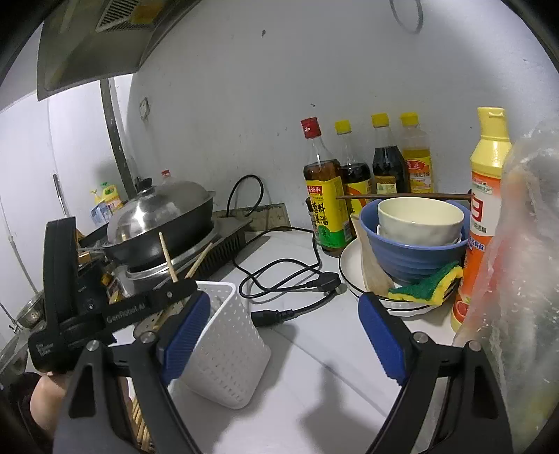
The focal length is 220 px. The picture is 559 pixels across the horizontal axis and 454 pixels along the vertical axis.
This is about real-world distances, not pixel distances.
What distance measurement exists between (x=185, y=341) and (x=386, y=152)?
380 mm

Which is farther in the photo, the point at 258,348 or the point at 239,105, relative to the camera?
the point at 239,105

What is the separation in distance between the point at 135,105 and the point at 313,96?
935 millimetres

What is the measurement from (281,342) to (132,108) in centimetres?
121.0

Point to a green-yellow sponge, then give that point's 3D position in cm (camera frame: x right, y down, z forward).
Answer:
(426, 285), at (14.4, 5.1, 17.4)

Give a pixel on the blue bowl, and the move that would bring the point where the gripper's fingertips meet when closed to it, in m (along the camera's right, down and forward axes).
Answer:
(415,257), offset (0.137, -0.011, 0.062)

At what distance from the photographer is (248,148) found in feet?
1.81

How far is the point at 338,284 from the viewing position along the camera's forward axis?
0.30 meters

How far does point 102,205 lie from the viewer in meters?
0.81

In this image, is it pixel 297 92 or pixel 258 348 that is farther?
pixel 297 92

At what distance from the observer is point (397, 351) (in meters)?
0.07

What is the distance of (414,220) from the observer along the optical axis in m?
0.26

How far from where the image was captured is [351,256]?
327 millimetres

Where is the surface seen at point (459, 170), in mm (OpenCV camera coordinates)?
(346, -124, 300)

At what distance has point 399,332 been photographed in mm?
75

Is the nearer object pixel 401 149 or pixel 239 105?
pixel 401 149

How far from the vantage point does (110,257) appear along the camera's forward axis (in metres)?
0.37

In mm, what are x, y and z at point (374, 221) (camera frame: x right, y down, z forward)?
(132, -17, 289)

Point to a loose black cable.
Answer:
(287, 279)

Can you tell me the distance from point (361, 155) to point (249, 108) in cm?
31.3
